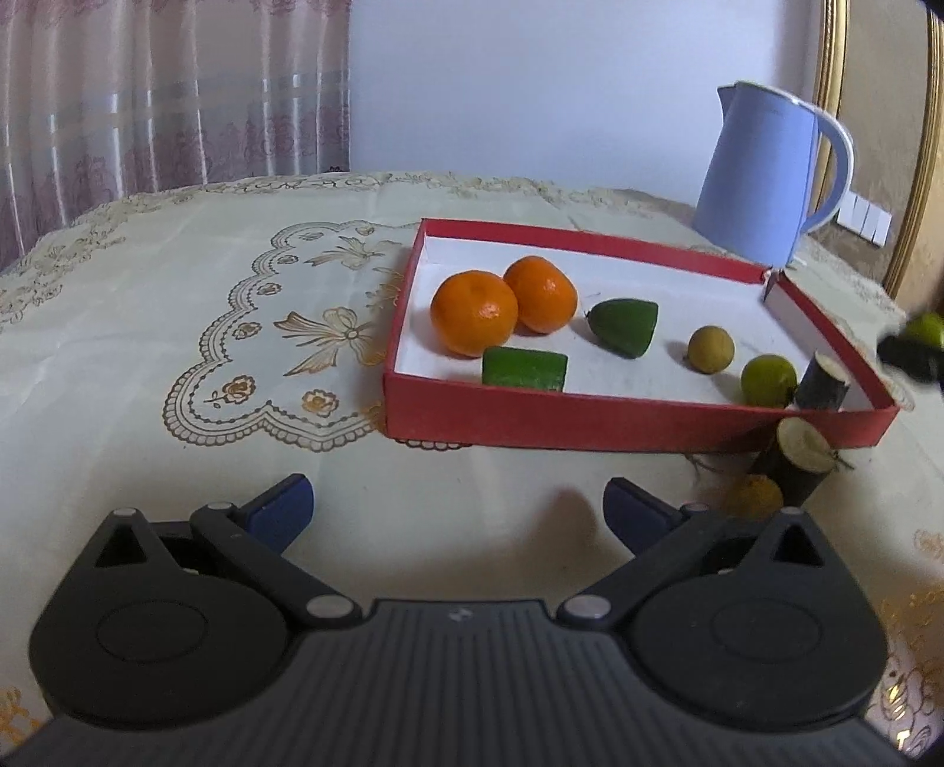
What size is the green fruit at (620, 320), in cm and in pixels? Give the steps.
Actual size ~ 3.1 cm
Endpoints: (612, 351), (627, 298)
Apparent size = sqrt((627 - 612)**2 + (351 - 298)**2) = 55 px
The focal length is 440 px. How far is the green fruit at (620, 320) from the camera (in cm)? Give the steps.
Depth = focal length * actual size / apparent size = 440 * 3.1 / 55 = 24.8 cm
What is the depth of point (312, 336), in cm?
23.7
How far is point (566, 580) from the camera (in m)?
0.135
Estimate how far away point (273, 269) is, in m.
0.303
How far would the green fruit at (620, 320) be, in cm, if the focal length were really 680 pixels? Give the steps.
Depth = focal length * actual size / apparent size = 680 * 3.1 / 55 = 38.3 cm
